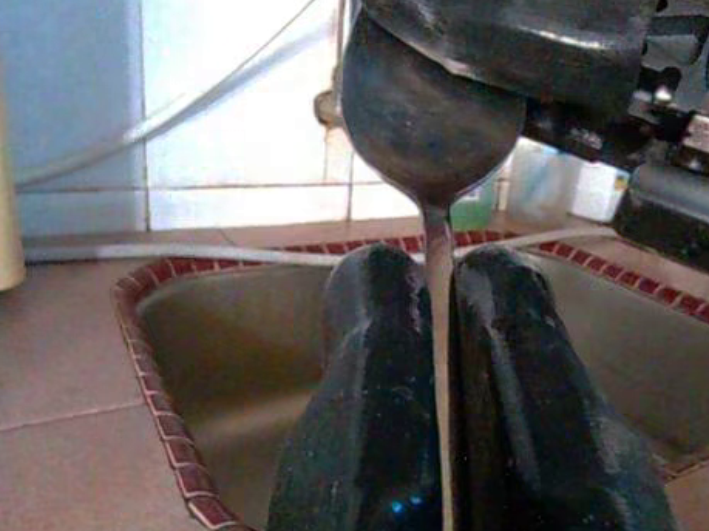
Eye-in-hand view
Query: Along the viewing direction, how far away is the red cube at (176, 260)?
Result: I don't see the red cube anywhere in the frame.
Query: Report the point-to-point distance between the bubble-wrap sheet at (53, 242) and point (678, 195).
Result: The camera can't see the bubble-wrap sheet from here.
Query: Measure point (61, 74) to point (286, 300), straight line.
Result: The distance is about 23.7 cm.
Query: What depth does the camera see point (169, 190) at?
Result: Depth: 53.1 cm.
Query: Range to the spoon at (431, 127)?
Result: Its depth is about 13.6 cm.
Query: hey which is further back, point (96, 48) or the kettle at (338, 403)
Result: The camera can't see the kettle from here.
